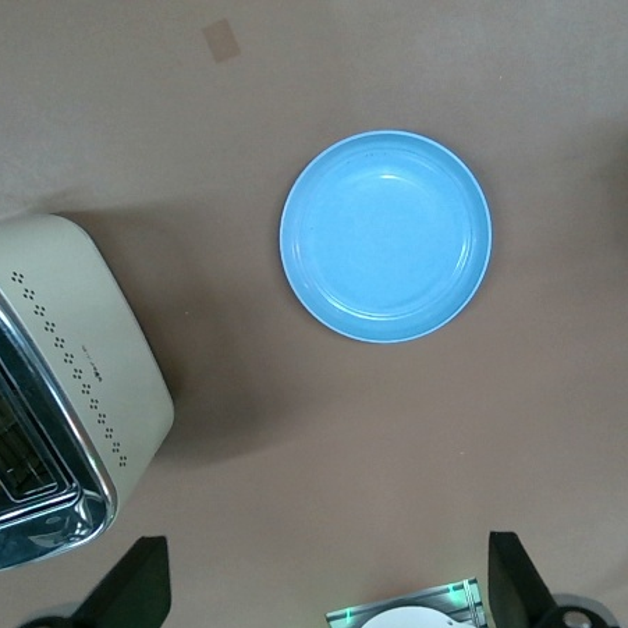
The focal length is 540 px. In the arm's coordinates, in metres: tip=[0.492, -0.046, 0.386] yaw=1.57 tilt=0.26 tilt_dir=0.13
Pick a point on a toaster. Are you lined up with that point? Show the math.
Toaster: pixel (35, 361)
Spot straight below the gripper: (341, 270)
Error right in the image ~ -0.208 m
Error up in the image ~ -0.020 m
Image right, in the arm's axes = (cos(yaw), sin(yaw)) = (cos(1.57), sin(1.57)) = (0.001, 1.000)
Image up, in the arm's axes = (-sin(yaw), cos(yaw)) = (-1.000, 0.001)
Move = error right * image right + error up * image up = -0.208 * (0.001, 1.000) + (-0.020) * (-1.000, 0.001) = (0.020, -0.208) m
Target = tip + move = (0.492, -0.046) + (0.020, -0.208) = (0.512, -0.254) m
Distance to move = sqrt(0.020**2 + (-0.208)**2) = 0.209 m
Lined up (within 0.02 m)? 0.209 >= 0.02, so no
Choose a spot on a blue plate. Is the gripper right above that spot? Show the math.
Blue plate: pixel (385, 216)
Spot straight below the gripper: (341, 270)
Error right in the image ~ 0.043 m
Error up in the image ~ 0.050 m
Image right, in the arm's axes = (cos(yaw), sin(yaw)) = (cos(1.57), sin(1.57)) = (0.001, 1.000)
Image up, in the arm's axes = (-sin(yaw), cos(yaw)) = (-1.000, 0.001)
Move = error right * image right + error up * image up = 0.043 * (0.001, 1.000) + 0.050 * (-1.000, 0.001) = (-0.050, 0.043) m
Target = tip + move = (0.492, -0.046) + (-0.050, 0.043) = (0.442, -0.003) m
Distance to move = sqrt((-0.050)**2 + 0.043**2) = 0.066 m
Lined up (within 0.02 m)? 0.066 >= 0.02, so no
